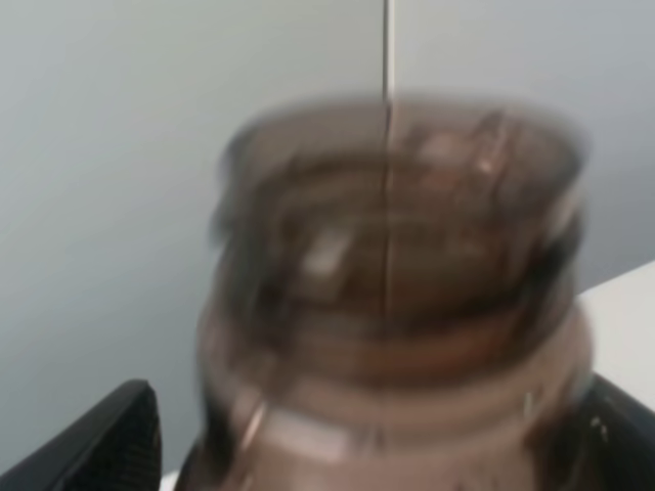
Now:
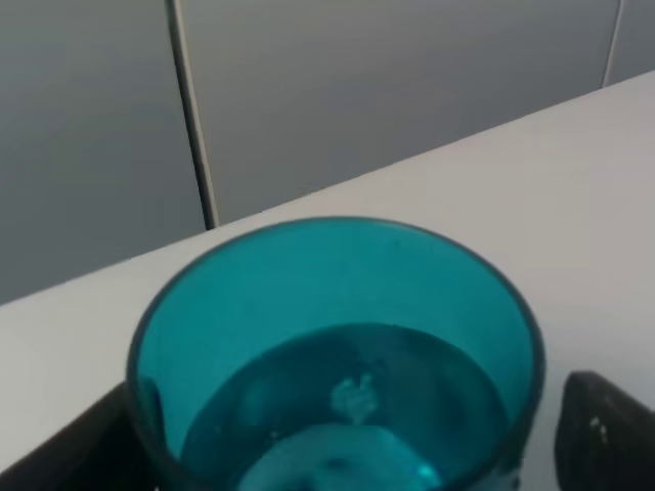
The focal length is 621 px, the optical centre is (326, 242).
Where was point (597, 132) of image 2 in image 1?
out of view
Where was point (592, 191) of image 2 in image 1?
out of view
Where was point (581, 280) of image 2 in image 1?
out of view
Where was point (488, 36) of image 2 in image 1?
[615, 173]
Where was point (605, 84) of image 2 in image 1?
out of view
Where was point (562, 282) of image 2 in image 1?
out of view
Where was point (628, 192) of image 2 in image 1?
out of view
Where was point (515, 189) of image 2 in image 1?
out of view
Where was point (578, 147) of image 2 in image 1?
out of view
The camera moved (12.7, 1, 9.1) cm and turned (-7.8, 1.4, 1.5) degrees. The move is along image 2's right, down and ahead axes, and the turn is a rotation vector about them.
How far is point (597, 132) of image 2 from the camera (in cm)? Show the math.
Same point in image 1: out of view, so can't triangulate
Depth by eye ≈ 37.4 cm
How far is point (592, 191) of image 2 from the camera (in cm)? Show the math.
Same point in image 1: out of view, so can't triangulate
Depth by eye ≈ 31.9 cm
